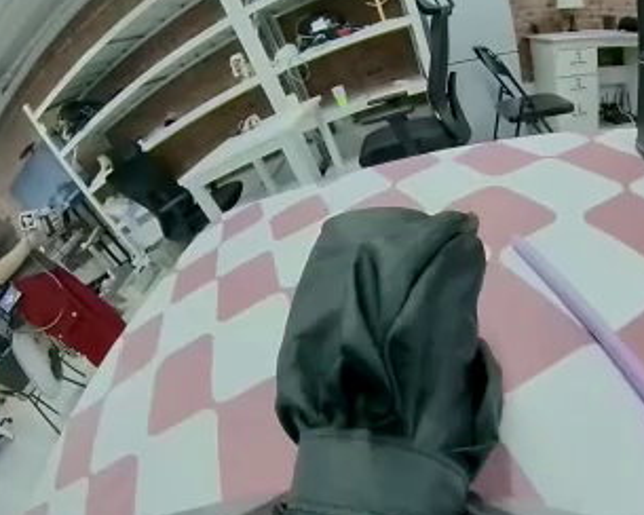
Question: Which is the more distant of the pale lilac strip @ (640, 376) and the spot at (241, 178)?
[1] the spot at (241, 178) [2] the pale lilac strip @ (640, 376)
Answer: 1

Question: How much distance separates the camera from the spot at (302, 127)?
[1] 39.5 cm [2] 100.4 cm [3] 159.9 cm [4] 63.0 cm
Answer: 3

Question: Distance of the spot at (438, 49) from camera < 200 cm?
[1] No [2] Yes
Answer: 2

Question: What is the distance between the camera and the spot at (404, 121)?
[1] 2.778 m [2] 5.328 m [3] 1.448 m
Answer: 3

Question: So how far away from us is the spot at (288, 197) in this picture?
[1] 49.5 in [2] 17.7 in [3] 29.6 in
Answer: 2

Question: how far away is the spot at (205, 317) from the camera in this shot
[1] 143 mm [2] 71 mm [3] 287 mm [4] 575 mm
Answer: 3

